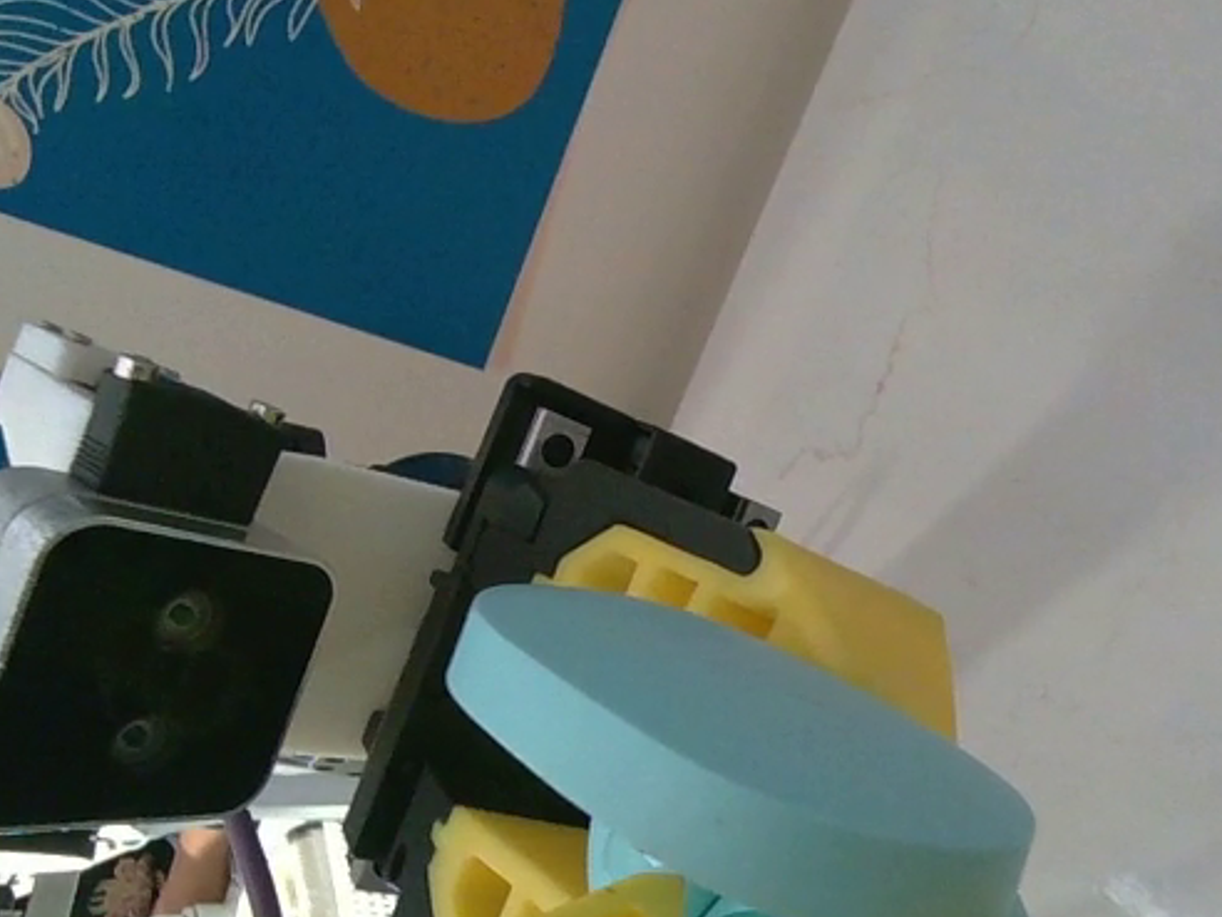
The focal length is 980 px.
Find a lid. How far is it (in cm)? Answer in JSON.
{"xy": [741, 771], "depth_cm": 7.1}
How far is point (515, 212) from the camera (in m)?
0.674
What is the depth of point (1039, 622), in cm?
45.1
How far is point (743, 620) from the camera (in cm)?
12.8
